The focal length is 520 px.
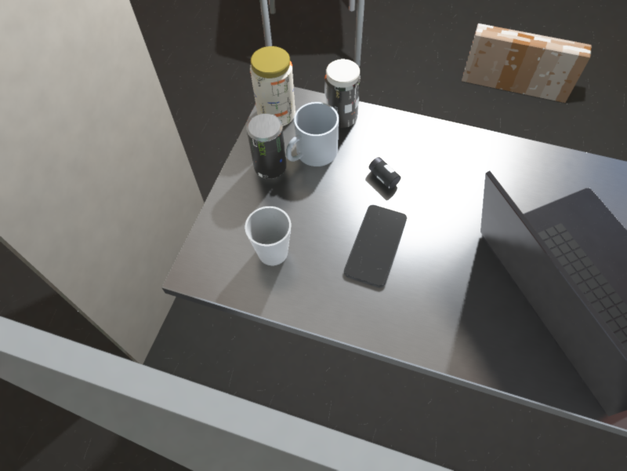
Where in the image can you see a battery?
(385, 173)

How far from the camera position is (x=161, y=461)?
1.526 meters

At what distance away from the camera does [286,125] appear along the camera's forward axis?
3.642ft

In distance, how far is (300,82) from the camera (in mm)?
2273

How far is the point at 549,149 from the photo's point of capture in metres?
1.062

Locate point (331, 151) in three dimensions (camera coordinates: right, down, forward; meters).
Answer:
(0.035, -0.165, 1.030)

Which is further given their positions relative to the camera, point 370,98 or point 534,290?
point 370,98

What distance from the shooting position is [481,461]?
1506mm

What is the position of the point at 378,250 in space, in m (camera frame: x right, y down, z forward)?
(0.117, 0.026, 0.947)

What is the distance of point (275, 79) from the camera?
0.991 meters

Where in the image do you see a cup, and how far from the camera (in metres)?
[269, 232], 0.949 metres

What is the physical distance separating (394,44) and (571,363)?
1.881 m

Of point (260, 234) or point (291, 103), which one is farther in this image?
point (291, 103)

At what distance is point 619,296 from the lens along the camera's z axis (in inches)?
34.98

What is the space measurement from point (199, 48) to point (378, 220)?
1.765 m

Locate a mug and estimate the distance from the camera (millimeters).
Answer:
(315, 144), 996 millimeters

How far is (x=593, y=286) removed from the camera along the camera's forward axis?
89.8 cm

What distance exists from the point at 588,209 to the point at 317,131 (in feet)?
1.784

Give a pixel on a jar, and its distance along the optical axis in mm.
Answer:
[343,90], 1005 mm

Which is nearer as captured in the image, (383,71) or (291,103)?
(291,103)

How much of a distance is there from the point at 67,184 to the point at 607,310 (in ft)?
3.451
